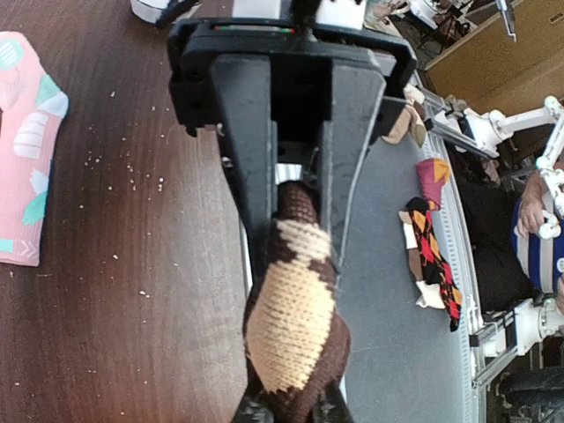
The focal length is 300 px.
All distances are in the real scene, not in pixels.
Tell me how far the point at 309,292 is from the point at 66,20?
56.3cm

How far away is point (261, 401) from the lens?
67mm

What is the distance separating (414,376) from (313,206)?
1.673 ft

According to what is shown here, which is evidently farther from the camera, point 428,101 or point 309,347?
point 428,101

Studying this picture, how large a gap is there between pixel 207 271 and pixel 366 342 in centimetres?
26.1

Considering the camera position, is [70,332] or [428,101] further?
[428,101]

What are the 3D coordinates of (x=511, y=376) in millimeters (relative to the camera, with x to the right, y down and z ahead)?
(2059, 1450, 1964)

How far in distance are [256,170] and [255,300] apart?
0.120 feet

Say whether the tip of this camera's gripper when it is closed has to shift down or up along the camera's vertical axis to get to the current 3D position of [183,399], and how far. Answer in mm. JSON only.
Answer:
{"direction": "down", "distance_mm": 151}

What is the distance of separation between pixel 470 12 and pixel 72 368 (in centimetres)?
407.3

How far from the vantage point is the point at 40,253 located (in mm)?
248

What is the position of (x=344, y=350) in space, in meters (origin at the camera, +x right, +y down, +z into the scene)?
(0.015, 0.036, 0.076)

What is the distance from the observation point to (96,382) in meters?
0.24

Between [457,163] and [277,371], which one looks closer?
[277,371]

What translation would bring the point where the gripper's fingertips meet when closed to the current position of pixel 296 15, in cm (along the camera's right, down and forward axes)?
(0.1, -13.3, 0.4)

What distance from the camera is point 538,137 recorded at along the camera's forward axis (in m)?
1.97

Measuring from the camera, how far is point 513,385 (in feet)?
6.19

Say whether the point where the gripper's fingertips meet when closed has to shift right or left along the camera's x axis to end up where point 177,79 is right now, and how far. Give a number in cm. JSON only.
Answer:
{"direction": "left", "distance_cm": 4.5}

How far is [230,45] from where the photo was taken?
8.7 cm

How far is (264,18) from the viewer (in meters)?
0.10

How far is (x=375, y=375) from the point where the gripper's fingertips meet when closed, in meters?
0.40

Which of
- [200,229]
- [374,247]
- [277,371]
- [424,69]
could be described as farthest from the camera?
[424,69]

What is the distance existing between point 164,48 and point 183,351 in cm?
43.9

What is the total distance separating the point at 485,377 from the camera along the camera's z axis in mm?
535

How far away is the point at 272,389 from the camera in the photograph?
0.07 metres

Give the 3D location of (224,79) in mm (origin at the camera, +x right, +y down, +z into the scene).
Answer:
(-21, -44, 84)

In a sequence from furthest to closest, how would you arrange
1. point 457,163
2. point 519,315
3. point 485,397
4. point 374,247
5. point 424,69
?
point 424,69
point 457,163
point 519,315
point 485,397
point 374,247
